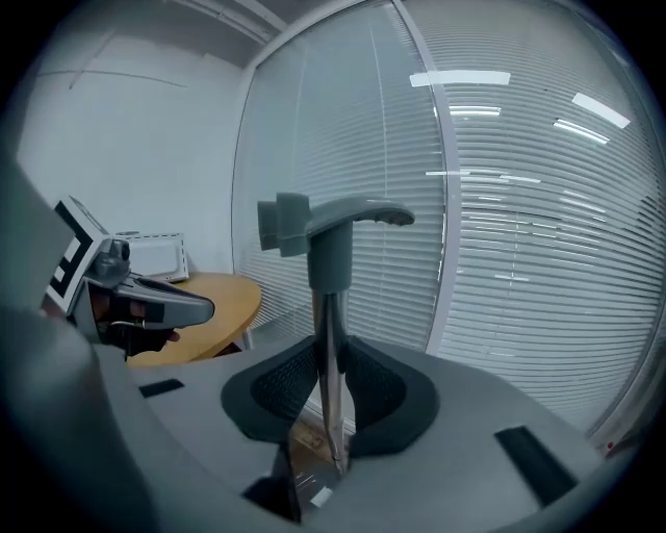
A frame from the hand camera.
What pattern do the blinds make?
Thin horizontal stripes
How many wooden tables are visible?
One
Which is more close to camera, the spot seen at (x=333, y=221) or the pole seen at (x=328, y=345)?
The spot seen at (x=333, y=221)
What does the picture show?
A fisheye view from a gripper with black jaws around a metal shaft topped by a grey-green handle, in a room with glass panels and blinds, with another handheld device near a wooden table on the left.
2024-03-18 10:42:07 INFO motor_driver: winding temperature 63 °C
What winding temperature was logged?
63 °C
Distance from the pole seen at (x=328, y=345) to the spot at pixel (x=407, y=265)?
342 millimeters
